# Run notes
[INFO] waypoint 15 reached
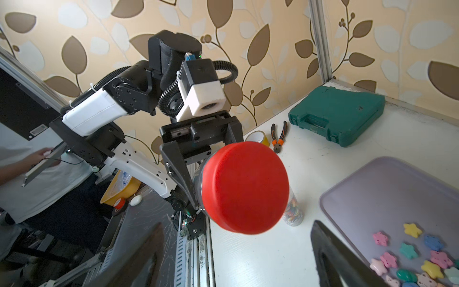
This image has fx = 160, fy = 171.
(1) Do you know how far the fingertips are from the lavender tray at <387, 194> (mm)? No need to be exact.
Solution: 434
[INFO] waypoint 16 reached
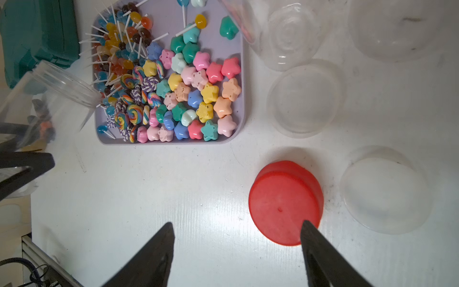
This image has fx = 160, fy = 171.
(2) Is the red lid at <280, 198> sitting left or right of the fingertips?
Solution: right
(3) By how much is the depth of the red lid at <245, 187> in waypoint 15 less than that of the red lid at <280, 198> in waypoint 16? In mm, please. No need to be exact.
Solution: 37
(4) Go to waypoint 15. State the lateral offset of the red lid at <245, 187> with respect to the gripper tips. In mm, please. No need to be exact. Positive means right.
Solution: 7
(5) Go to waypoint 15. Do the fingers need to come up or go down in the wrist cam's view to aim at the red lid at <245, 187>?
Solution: up
